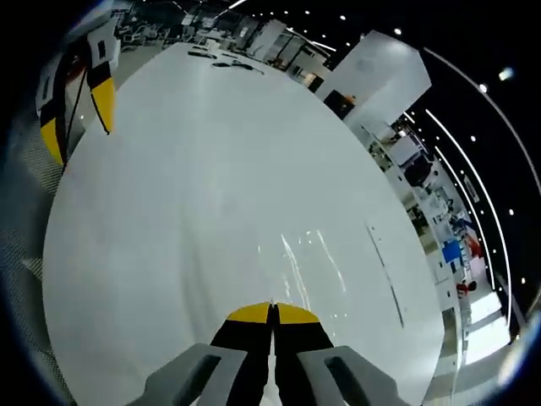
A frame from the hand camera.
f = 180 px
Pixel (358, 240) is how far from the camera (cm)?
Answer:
From the lens, pixel (358, 240) is about 36.2 cm away.
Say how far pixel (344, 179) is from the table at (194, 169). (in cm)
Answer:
The table at (194, 169) lies at a distance from pixel (344, 179) of about 41.7 cm.
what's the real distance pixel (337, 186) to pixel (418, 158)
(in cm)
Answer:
Between pixel (337, 186) and pixel (418, 158), the distance is 231.9 cm.
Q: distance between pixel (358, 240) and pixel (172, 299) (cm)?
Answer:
The actual distance between pixel (358, 240) and pixel (172, 299) is close to 36.5 cm.
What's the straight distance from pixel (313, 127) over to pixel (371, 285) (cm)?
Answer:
Taking depth into account, pixel (313, 127) and pixel (371, 285) are 57.4 cm apart.
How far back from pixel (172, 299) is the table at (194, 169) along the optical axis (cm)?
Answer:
Along the optical axis, the table at (194, 169) is offset behind pixel (172, 299) by 9.0 cm.
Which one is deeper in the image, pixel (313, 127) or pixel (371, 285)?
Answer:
Depth comparison of pixel (371, 285) and pixel (313, 127): the farther is pixel (313, 127).
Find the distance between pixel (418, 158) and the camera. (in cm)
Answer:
The camera is separated from pixel (418, 158) by 168.8 cm.
